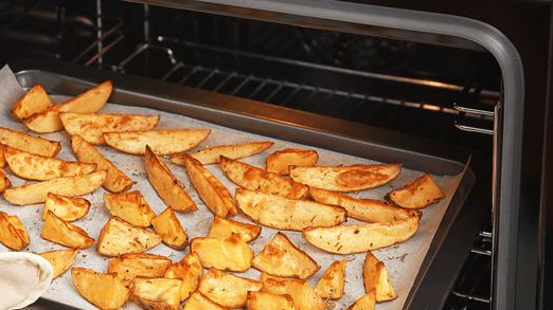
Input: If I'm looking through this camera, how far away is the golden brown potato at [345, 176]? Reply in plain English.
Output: In this image, the depth of the golden brown potato at [345, 176] is roughly 43.3 inches.
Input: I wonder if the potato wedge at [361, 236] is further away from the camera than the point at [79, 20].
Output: No
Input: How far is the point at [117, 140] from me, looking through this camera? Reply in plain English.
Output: The z-distance from the camera to the point at [117, 140] is 45.6 inches.
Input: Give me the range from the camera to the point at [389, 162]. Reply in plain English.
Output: The distance between the camera and the point at [389, 162] comes out to 44.4 inches.
